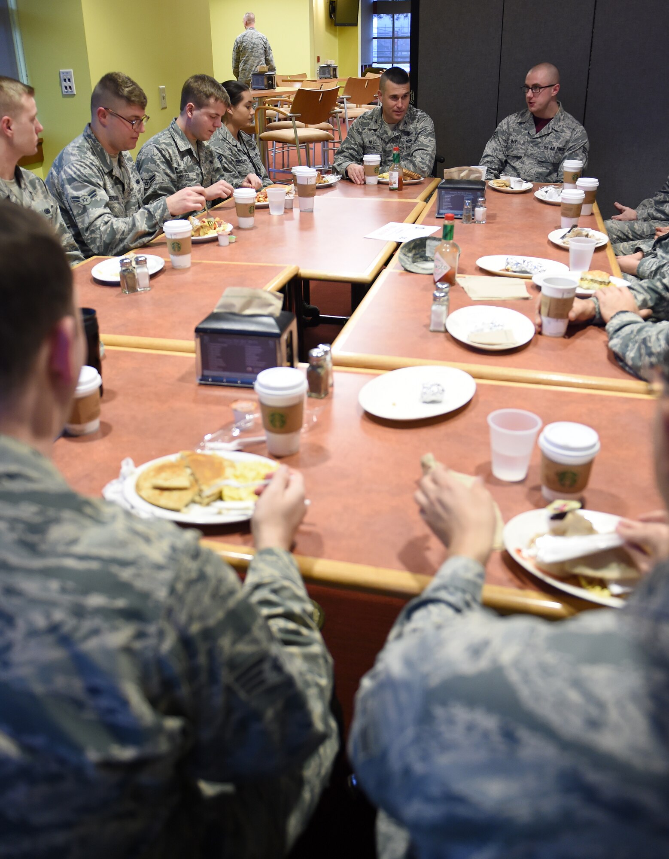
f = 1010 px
Physically, the clear plastic cup near (512, 442) is about 0.12 m in length.
The estimated distance from the clear plastic cup near (512, 442) to the man wearing eyeglasses near (111, 176) is 2.13 m.
In reality, the man wearing eyeglasses near (111, 176) is 0.48 m wide.
To grasp the white foam cup near (281, 407), the gripper must open about 0.07 m.
From the image, the width of the clear plastic cup near (512, 442) is estimated at 0.07 m.
In real life, the white paper plate near (193, 509) is about 0.24 m long.
The true length of the white foam cup near (281, 407), not its pixel size, is 0.15 m.
